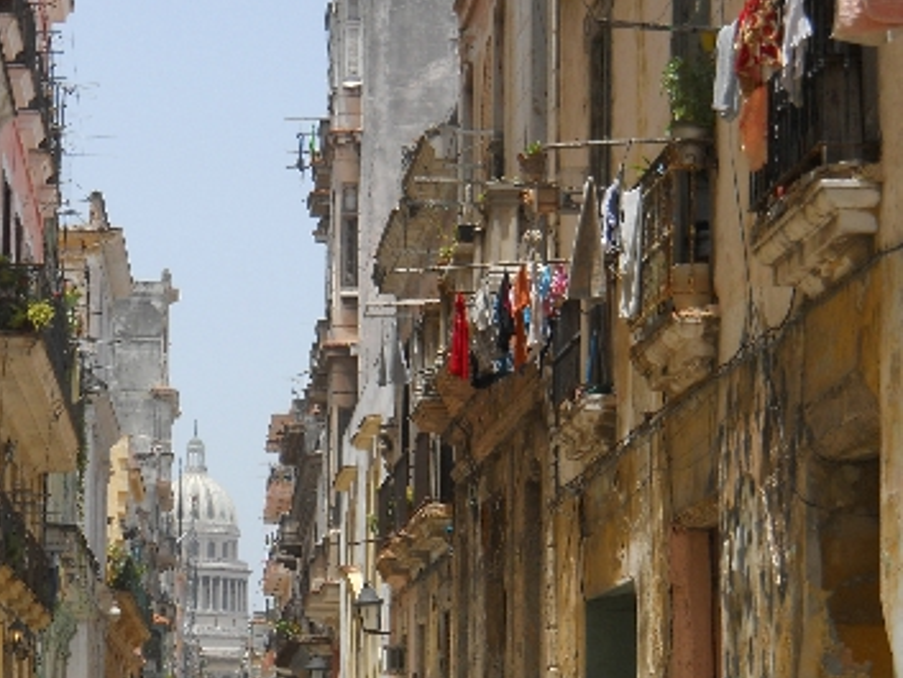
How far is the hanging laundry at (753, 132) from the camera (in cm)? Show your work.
Edges: (753, 89), (753, 171)
True span ≈ 35.6 cm
Span in pixels = 171 - 89 = 82 px
Focal length ≈ 2800 px
Distance from the camera = focal length × true span / span in pixels = 2800 × 35.6 / 82 = 1215.6 cm
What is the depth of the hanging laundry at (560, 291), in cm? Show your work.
Edges: (560, 263), (555, 313)
True span ≈ 34.8 cm
Span in pixels = √((560 - 555)² + (313 - 263)²) = 50 px
Distance from the camera = focal length × true span / span in pixels = 2800 × 34.8 / 50 = 1948.8 cm
